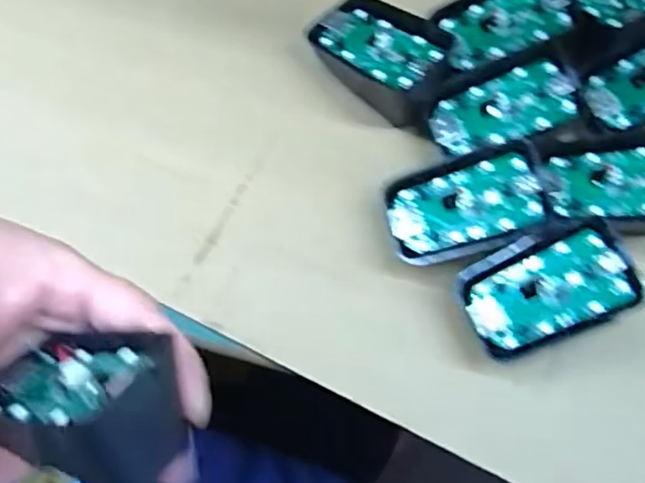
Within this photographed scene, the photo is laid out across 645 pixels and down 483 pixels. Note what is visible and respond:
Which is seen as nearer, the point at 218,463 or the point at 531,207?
the point at 531,207

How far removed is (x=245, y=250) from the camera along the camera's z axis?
0.307m

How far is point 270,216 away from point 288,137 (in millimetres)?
44

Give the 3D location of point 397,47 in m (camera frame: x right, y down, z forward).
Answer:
(0.036, -0.094, 0.312)

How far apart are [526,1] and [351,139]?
11.1cm

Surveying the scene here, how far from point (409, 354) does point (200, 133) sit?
15.1 centimetres

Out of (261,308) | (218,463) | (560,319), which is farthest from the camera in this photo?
(218,463)

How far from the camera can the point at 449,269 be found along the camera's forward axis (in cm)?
30.1

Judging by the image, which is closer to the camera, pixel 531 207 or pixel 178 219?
pixel 531 207

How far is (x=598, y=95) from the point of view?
316 millimetres

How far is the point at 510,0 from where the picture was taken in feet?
1.058

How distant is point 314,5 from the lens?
0.353 meters

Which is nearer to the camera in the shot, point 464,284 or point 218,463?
point 464,284

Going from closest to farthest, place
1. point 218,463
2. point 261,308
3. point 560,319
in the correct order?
point 560,319 < point 261,308 < point 218,463

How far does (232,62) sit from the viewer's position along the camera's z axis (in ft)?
1.121

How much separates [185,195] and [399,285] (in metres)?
0.112

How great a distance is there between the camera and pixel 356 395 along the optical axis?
0.283m

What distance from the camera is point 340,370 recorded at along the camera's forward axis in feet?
0.943

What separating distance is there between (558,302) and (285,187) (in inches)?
5.43

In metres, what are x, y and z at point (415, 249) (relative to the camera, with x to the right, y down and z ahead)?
(0.042, 0.004, 0.289)

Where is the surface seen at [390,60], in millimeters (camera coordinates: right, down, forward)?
(33, -87, 310)

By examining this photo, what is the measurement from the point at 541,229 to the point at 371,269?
0.259ft

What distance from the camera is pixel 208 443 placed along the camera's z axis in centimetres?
45.8
